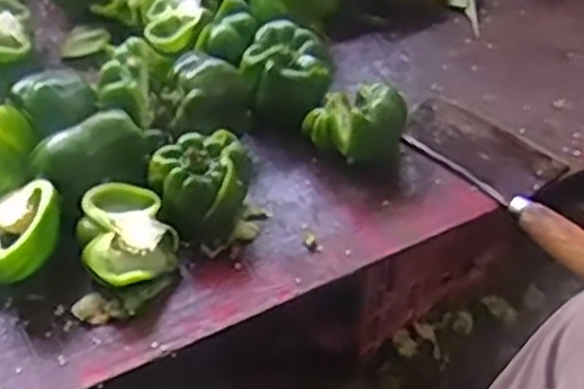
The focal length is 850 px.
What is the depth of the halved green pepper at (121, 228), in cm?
70.9
